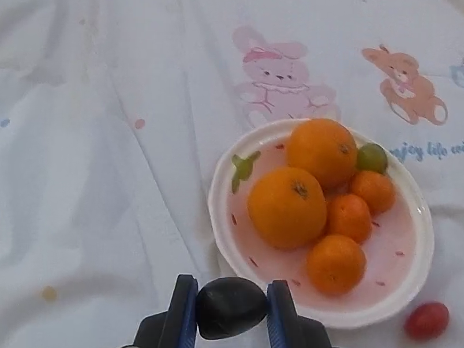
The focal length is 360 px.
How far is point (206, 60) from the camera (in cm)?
36.6
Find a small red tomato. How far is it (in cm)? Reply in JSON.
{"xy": [427, 321], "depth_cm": 23.7}
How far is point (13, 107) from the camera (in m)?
0.290
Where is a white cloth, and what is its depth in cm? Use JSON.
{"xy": [90, 152], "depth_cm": 27.8}
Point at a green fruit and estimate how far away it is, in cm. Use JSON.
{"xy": [372, 157], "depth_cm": 30.2}
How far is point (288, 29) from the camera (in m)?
0.418
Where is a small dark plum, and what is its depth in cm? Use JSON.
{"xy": [231, 307], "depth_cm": 10.9}
